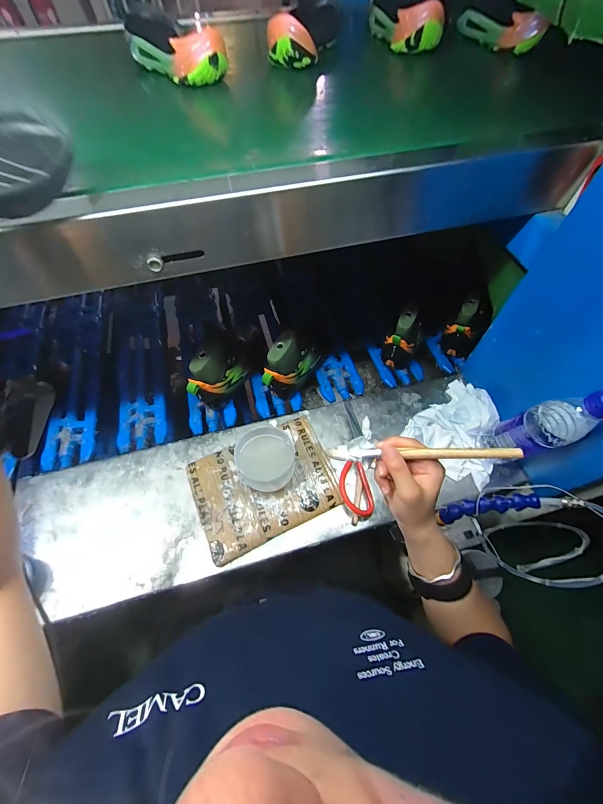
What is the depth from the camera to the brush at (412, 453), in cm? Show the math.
Edge pixels: (326, 454), (523, 454)
Actual span across the line of sight ≈ 20.6 cm
Apparent span = 523 - 326 = 197 px
Focal length ≈ 320 px
Depth = focal length × actual span / apparent span = 320 × 20.6 / 197 = 33.5 cm
